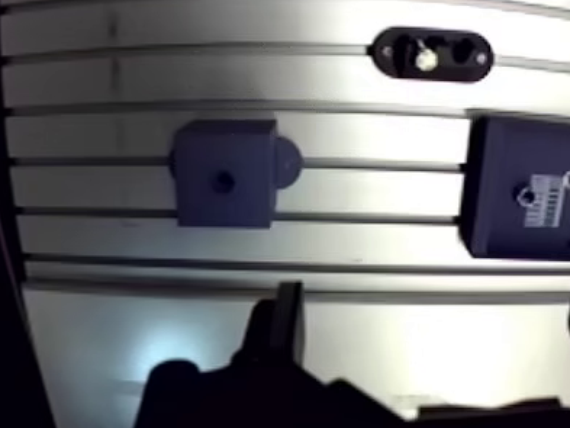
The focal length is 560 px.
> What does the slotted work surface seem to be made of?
Metal, probably aluminium
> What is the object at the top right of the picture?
It is a small black oval holder with a shiny piece sitting in it.
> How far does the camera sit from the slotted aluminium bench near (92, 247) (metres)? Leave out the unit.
0.531
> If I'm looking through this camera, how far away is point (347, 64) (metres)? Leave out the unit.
0.463
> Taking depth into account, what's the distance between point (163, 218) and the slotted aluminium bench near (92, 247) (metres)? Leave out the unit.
0.083
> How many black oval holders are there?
One
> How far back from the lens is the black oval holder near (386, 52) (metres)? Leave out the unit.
0.446
